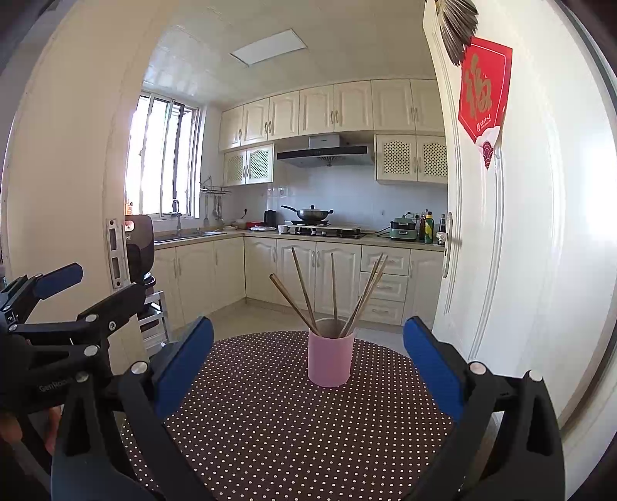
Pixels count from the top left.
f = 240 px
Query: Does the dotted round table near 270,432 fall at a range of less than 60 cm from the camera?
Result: Yes
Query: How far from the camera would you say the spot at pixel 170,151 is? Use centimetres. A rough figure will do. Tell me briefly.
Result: 208 cm, roughly.
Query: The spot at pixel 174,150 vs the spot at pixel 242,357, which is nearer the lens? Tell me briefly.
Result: Closer: the spot at pixel 242,357
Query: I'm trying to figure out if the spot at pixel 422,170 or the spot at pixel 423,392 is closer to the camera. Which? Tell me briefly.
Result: The spot at pixel 423,392, it seems.
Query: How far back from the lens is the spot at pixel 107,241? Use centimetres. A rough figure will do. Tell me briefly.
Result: Approximately 34 cm.
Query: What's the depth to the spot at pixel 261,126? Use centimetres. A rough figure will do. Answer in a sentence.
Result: The depth is 230 cm.
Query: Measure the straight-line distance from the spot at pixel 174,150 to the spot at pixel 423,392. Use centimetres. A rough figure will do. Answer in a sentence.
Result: The distance is about 277 cm.
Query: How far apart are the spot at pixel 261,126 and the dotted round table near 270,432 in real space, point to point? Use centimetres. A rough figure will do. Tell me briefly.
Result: approx 264 cm
